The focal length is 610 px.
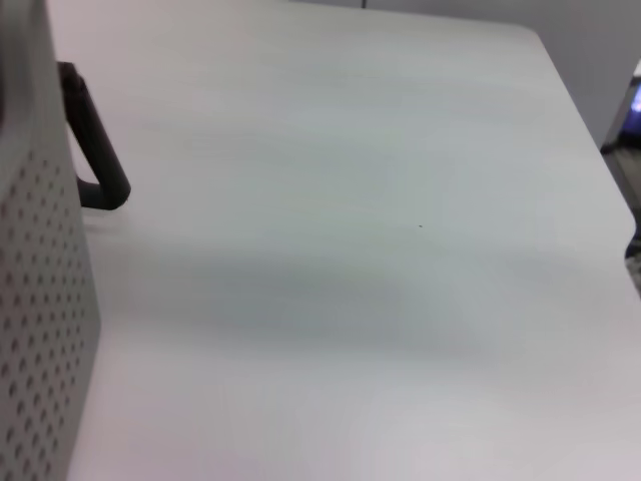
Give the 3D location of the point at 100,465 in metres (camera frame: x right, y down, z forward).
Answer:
(-0.095, 0.099, 0.274)

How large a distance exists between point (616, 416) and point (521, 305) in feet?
0.27

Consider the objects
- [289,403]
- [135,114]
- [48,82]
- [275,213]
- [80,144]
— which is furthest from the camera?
[135,114]

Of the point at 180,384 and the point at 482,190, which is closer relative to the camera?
the point at 180,384

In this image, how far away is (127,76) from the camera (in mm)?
553

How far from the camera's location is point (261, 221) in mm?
411

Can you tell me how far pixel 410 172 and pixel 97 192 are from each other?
0.23 meters

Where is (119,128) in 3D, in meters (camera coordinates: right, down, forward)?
(-0.154, -0.091, 0.487)

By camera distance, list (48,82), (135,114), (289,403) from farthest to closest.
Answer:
(135,114)
(289,403)
(48,82)

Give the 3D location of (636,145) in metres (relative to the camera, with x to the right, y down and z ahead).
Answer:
(0.902, -0.274, 1.724)

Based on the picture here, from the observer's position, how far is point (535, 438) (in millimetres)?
300

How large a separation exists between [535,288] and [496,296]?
0.092 ft

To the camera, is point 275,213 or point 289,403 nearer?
point 289,403

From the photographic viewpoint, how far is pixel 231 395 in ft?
1.00

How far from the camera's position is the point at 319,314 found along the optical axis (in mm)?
352

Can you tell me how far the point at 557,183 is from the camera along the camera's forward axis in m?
0.47

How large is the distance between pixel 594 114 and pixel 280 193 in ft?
1.94

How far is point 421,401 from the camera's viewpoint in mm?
312

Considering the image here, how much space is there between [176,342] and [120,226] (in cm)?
10.6

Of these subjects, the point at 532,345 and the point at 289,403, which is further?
the point at 532,345

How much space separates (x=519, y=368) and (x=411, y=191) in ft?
0.54

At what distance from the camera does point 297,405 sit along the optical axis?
305 mm

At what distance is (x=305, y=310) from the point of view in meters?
0.35
